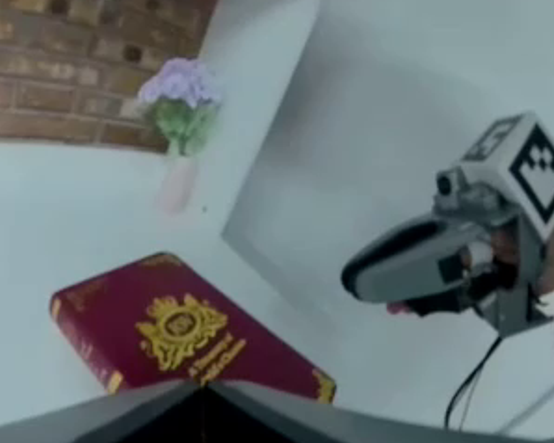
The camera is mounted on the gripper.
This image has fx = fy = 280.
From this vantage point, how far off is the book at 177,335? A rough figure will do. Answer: around 0.24 m
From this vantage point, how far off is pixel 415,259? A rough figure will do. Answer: around 0.19 m
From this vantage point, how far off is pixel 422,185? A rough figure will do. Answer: around 0.52 m
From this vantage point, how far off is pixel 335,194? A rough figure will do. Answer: around 0.60 m
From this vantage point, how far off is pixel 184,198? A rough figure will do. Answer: around 0.56 m
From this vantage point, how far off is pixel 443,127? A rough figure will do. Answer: around 0.50 m
